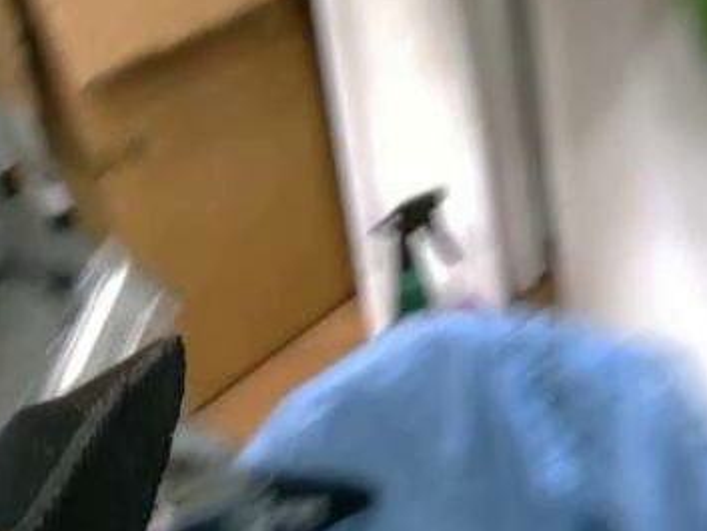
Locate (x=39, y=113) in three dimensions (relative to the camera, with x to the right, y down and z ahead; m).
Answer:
(-0.410, -0.147, 0.889)

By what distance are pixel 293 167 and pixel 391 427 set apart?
737 mm

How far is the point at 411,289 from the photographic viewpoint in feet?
2.681

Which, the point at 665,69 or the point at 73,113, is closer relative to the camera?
the point at 665,69

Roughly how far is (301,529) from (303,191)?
2.455 feet

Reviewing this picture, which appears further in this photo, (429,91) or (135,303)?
(429,91)

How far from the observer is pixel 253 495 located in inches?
11.25

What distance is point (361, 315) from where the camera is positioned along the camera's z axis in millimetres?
1069

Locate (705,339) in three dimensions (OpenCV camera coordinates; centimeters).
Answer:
(30.7, 4.8, 54.5)

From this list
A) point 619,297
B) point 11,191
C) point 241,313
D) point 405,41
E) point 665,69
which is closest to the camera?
point 665,69

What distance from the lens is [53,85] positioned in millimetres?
834

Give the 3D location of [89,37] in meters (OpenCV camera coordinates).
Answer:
(-0.299, -0.192, 0.777)

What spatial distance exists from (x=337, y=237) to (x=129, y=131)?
349mm

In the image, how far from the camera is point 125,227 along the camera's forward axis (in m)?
0.890

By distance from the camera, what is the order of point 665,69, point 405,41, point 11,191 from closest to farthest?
1. point 665,69
2. point 405,41
3. point 11,191

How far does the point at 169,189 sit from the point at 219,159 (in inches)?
3.03

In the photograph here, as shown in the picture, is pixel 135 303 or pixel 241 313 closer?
pixel 135 303

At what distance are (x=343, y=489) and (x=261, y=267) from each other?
0.725 meters

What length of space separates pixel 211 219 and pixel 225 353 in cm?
15.9

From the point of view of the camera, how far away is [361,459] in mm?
302

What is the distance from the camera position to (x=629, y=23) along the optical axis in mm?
493

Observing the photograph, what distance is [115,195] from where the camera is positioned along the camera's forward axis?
876mm

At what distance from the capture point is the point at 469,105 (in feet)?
2.696
